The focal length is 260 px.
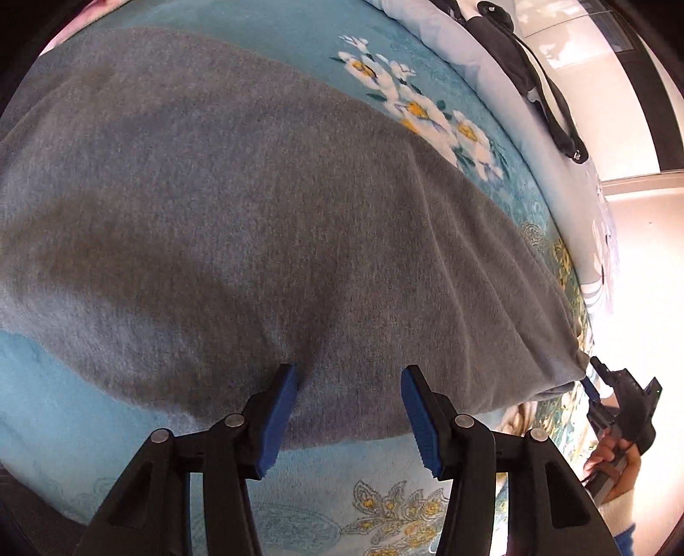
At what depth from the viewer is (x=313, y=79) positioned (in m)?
0.15

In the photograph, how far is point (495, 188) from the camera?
0.806 ft

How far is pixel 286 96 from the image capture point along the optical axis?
0.441 ft

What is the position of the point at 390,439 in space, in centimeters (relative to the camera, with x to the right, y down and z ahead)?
(3.2, 10.1, 17.1)

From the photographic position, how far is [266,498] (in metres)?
0.13

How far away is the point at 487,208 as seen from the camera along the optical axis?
20.9 centimetres

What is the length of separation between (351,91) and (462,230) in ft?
0.49

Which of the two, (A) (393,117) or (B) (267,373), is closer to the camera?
(B) (267,373)

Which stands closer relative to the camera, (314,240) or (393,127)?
(314,240)

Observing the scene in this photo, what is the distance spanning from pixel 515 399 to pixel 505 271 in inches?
5.00

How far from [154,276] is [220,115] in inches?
4.05

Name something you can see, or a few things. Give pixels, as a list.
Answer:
- teal floral blanket [64, 406]

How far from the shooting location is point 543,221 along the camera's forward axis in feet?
1.03

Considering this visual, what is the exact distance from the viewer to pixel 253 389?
123mm

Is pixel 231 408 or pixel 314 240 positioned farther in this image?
pixel 314 240

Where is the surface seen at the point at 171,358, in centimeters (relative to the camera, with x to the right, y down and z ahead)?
(-8.5, 2.8, 10.6)

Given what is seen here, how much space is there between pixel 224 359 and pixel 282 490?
0.322ft

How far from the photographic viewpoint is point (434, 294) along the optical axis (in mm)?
166
